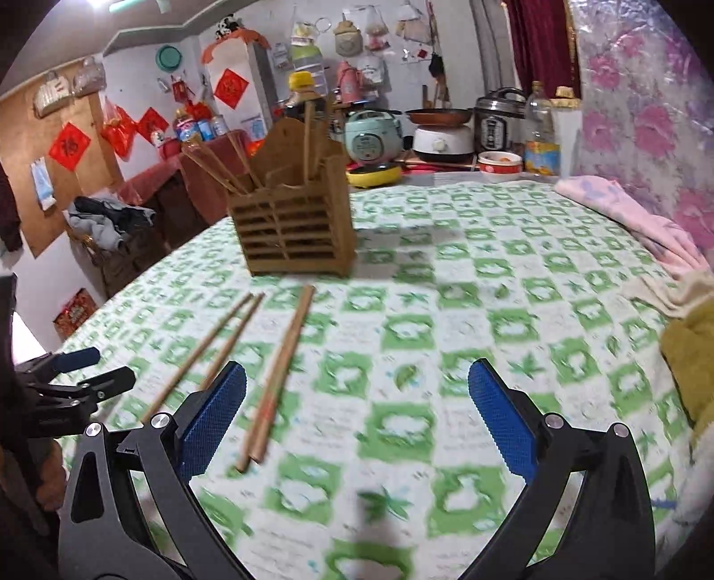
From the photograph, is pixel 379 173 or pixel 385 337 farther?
pixel 379 173

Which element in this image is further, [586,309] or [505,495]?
[586,309]

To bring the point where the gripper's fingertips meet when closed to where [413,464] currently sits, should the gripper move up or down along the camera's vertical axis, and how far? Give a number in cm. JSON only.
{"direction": "down", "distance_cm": 6.8}

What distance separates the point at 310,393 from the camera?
0.19 m

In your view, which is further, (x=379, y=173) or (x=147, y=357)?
(x=379, y=173)

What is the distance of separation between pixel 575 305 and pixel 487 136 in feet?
2.61

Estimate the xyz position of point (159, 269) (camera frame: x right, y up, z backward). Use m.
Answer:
(-0.415, 0.033, -0.467)

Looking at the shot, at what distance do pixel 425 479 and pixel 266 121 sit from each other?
271.8cm

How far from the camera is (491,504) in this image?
0.10m

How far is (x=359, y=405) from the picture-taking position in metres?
0.18

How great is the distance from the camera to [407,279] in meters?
0.30

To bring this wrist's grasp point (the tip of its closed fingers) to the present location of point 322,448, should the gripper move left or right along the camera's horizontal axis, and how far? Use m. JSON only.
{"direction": "left", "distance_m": 0.023}

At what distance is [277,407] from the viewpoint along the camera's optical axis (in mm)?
182

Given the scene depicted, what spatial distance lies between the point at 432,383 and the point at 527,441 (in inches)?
4.98

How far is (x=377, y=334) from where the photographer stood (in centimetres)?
23.5

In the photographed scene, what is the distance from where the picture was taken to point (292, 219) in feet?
1.01

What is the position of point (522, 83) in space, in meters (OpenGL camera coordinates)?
(0.643, 0.790, -0.705)

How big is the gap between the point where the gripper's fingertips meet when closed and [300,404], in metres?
0.08

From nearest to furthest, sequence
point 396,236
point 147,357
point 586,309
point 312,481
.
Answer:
1. point 312,481
2. point 586,309
3. point 147,357
4. point 396,236

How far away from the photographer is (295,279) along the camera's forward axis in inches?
13.34

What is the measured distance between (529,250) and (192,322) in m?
0.43

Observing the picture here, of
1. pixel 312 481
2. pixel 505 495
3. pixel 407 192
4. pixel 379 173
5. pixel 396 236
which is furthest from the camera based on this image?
pixel 379 173

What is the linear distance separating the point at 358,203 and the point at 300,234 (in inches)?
11.56

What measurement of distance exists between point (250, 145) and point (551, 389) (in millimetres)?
2447

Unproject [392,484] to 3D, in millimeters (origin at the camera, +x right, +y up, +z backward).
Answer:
(20, -112, -124)

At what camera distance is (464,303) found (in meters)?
0.25

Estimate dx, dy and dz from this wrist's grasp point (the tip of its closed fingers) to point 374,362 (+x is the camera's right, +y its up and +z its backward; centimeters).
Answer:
(1.2, -2.3, -8.0)
